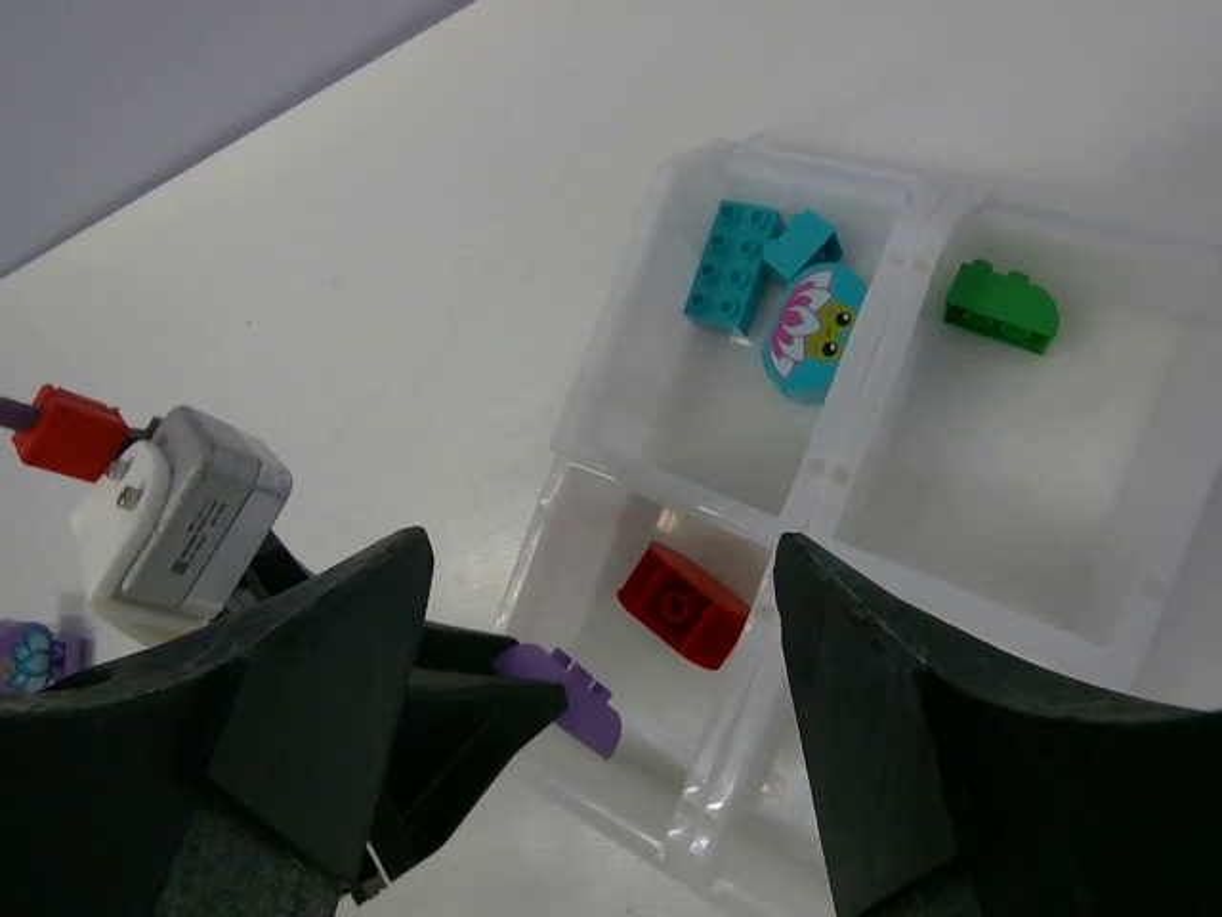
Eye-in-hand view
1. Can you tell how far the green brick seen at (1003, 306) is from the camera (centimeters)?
Approx. 31.8 centimeters.
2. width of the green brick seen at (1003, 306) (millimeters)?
Approx. 32 millimeters.
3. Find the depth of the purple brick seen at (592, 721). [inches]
Approx. 11.9 inches.
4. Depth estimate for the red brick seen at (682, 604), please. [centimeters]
Approx. 35.7 centimeters.
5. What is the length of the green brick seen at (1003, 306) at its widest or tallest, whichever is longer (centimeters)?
Approx. 4.5 centimeters.
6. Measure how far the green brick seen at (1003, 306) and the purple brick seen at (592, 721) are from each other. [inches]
Approx. 9.6 inches.
